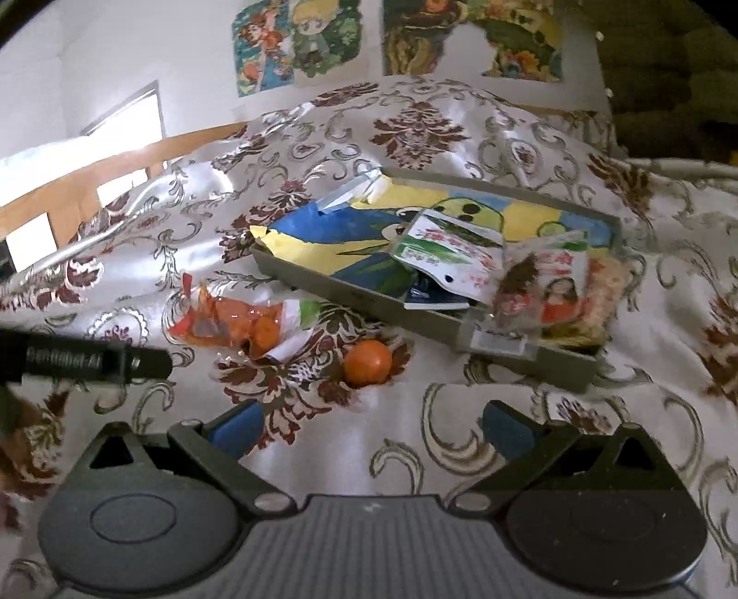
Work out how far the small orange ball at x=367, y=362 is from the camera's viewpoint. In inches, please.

9.0

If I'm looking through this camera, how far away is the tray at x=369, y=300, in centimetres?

27.7

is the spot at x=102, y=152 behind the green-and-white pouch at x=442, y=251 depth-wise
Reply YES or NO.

YES.

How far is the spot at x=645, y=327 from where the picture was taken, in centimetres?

21.7

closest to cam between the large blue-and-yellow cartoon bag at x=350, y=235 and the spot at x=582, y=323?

spot at x=582, y=323

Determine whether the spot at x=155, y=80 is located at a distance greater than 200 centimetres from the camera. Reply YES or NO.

NO.

